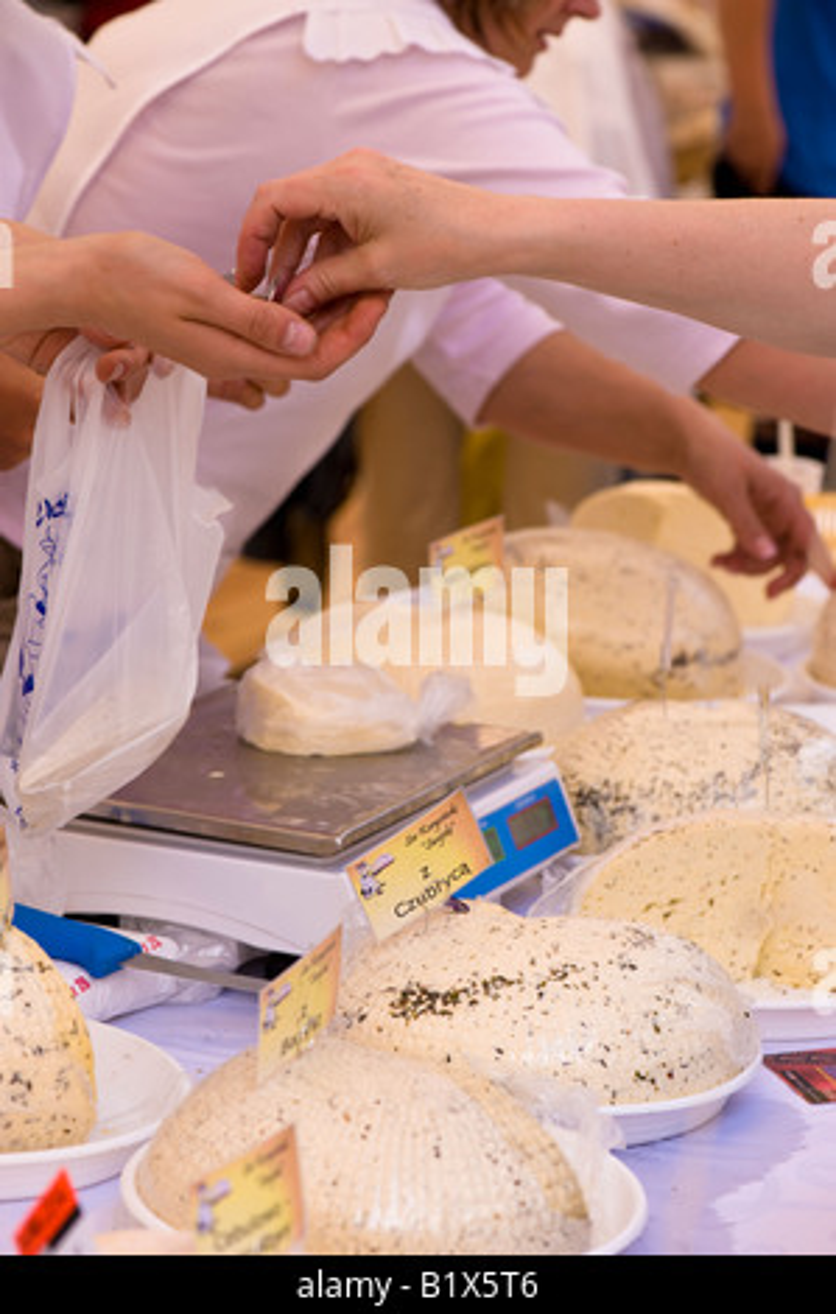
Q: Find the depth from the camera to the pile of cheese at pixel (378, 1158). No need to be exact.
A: It's roughly 130 centimetres from the lens.
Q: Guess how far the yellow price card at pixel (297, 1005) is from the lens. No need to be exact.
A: That's 139 centimetres.
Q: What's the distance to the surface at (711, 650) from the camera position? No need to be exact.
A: Roughly 223 centimetres from the viewpoint.
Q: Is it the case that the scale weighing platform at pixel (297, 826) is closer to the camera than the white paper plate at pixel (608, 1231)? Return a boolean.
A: False
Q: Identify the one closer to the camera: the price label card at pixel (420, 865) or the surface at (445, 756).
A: Pretty sure it's the price label card at pixel (420, 865).
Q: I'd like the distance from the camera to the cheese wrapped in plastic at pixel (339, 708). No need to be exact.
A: 181 centimetres.
